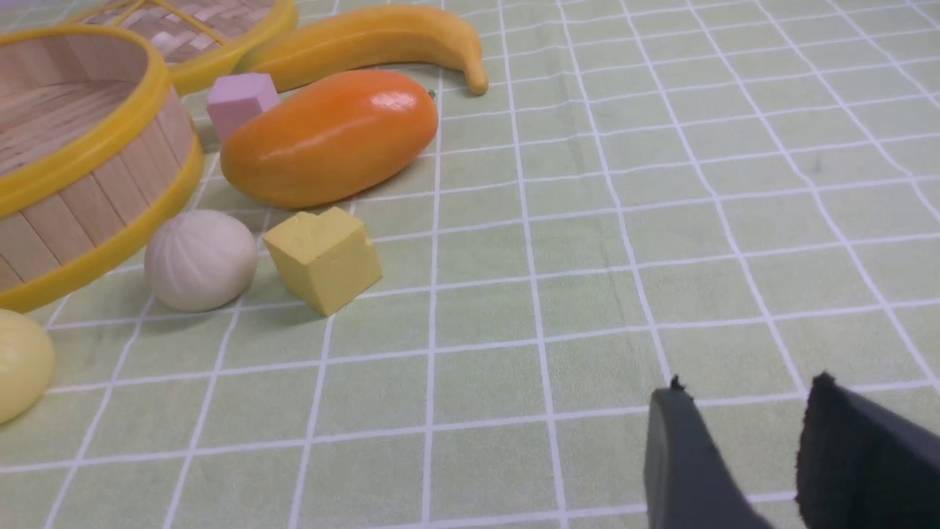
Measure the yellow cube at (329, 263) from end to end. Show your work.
Actual size ≈ 4.7 cm
Endpoints: (299, 212), (351, 299)
Size in pixels = sqrt((351 - 299)^2 + (299 - 212)^2) = 101 px
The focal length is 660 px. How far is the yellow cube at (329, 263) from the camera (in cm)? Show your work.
Distance = focal length * actual size / size in pixels = 660 * 4.7 / 101 = 30.7 cm
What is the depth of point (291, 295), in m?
0.324
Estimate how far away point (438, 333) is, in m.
0.295
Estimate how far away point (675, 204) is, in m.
0.339
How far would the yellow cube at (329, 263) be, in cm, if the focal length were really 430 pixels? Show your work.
Distance = focal length * actual size / size in pixels = 430 * 4.7 / 101 = 20.0 cm
